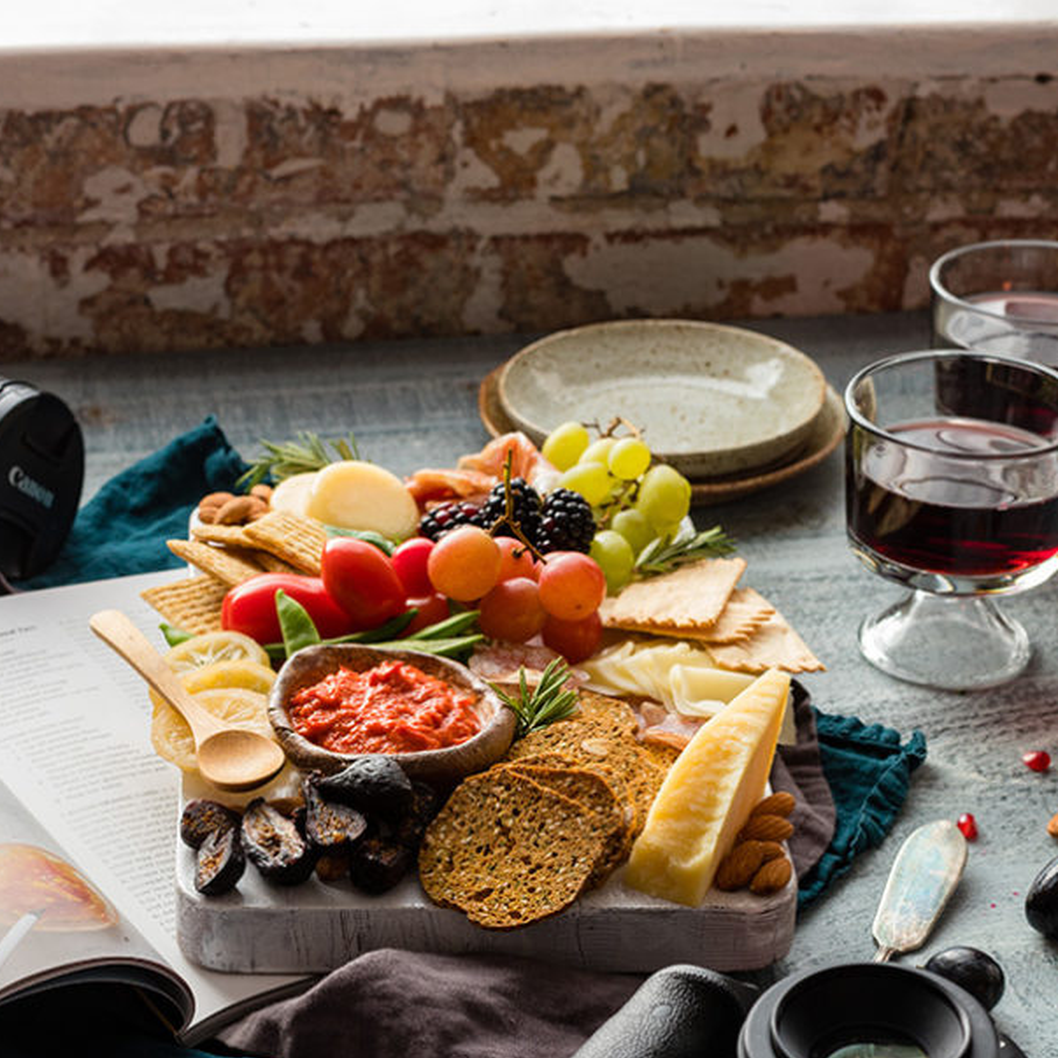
What depth would a depth sensor at the camera report for the wooden spoon? Reply in plain English.
Seen from the camera, the wooden spoon lies at a depth of 1049 mm.
Give me the range from the camera to the wooden dip bowl. Reply in plain English.
In camera coordinates, the wooden dip bowl has a depth of 1018 mm.
The point at [607, 251] vs the point at [800, 758]: is the first one nearer the camera?
nope
Find which of the stacked ceramic plate at pixel [676, 397] and the cheese wedge at pixel [709, 795] lies farther from the camera. Reply in plain English.
Of the stacked ceramic plate at pixel [676, 397] and the cheese wedge at pixel [709, 795], the more remote from the camera is the stacked ceramic plate.
